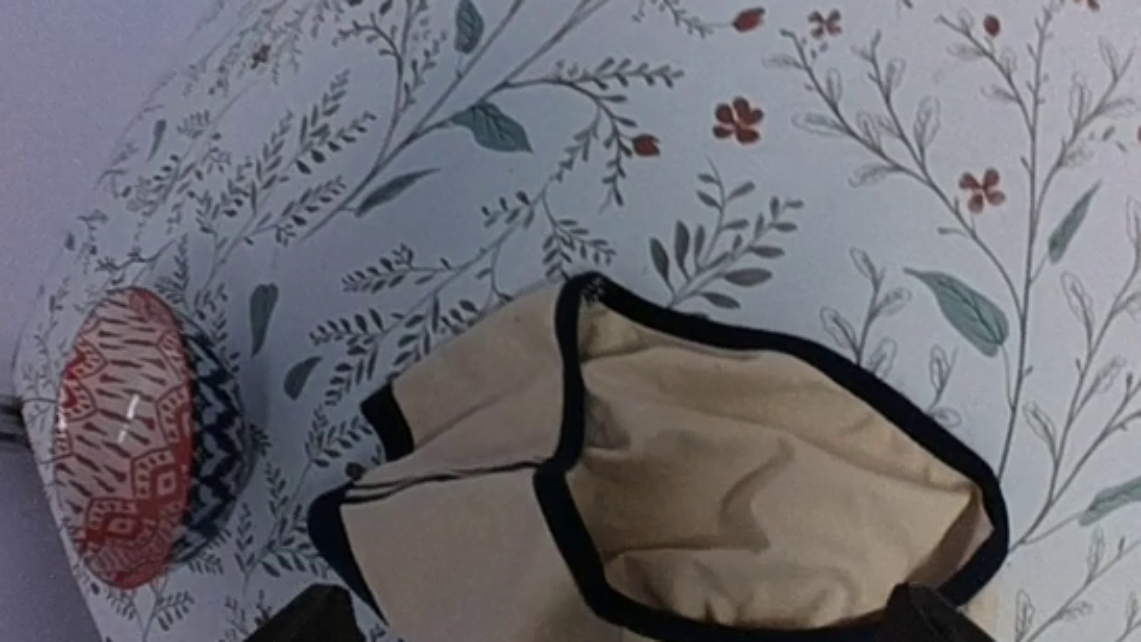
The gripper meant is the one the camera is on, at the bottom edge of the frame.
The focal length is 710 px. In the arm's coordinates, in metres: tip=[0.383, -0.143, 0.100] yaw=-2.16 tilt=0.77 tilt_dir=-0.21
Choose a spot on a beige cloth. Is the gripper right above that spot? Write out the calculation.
Beige cloth: pixel (653, 515)
Going straight down, the gripper lands at: (737, 551)
Gap right in the picture ≈ -0.023 m
Gap up in the picture ≈ 0.010 m
Picture right, in the arm's axes = (cos(yaw), sin(yaw)) = (cos(-2.16), sin(-2.16)) = (-0.556, -0.831)
Picture up, in the arm's axes = (-sin(yaw), cos(yaw)) = (0.831, -0.556)
Move = gap right · picture right + gap up · picture up = -0.023 · (-0.556, -0.831) + 0.010 · (0.831, -0.556) = (0.021, 0.014) m
Target = tip + move = (0.383, -0.143) + (0.021, 0.014) = (0.404, -0.129) m
Length of the move = √(0.021² + 0.014²) = 0.025 m
Lined up (within 0.02 m)? 0.025 ≥ 0.02, so no
